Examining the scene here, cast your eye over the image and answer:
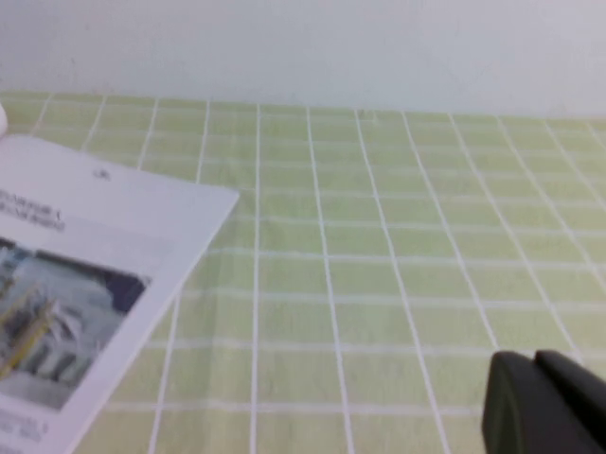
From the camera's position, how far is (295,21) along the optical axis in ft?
1.70

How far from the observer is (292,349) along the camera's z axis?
0.33 meters

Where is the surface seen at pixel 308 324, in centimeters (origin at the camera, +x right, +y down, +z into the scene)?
(0.4, 5.1, 34.4)

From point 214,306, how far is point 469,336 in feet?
0.51

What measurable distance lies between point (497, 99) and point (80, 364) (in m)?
0.47

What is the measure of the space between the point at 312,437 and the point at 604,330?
0.21 metres

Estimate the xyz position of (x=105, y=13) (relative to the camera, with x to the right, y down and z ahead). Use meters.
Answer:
(-0.170, -0.197, 0.504)

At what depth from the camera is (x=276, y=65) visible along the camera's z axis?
542 millimetres

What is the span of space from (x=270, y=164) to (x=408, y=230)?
13.2 cm

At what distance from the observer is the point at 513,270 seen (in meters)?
0.41

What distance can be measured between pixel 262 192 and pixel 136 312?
0.504 feet

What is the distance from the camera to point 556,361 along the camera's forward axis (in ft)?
0.35

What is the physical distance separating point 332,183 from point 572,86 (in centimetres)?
28.6

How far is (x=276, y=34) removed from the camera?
52.4 cm

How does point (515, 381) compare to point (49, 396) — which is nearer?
point (515, 381)

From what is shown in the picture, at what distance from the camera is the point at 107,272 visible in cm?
36.1

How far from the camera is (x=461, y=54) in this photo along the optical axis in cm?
54.6

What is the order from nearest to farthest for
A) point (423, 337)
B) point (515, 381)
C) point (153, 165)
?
1. point (515, 381)
2. point (423, 337)
3. point (153, 165)

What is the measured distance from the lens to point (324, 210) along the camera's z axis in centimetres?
44.0

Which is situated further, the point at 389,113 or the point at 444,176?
the point at 389,113

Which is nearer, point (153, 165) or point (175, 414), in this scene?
point (175, 414)

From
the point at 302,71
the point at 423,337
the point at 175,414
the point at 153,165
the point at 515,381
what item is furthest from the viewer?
the point at 302,71

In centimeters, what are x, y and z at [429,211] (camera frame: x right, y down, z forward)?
(10.1, -2.2, 45.3)
